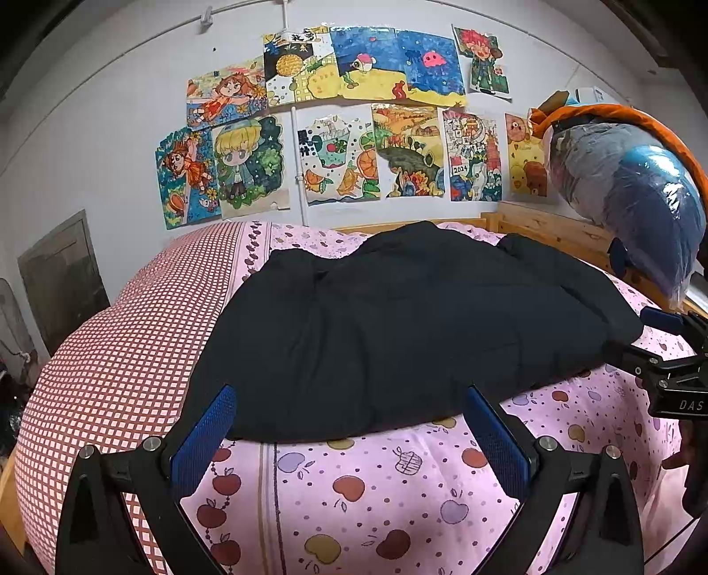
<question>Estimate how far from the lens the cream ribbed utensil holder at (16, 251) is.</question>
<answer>Can't see any cream ribbed utensil holder.</answer>
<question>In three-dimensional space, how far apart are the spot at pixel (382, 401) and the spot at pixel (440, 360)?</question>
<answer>5.1 centimetres.</answer>
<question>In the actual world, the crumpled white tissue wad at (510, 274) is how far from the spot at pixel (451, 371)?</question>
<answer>Not in this picture.</answer>
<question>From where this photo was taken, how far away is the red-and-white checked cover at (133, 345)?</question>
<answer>24.4 centimetres.</answer>
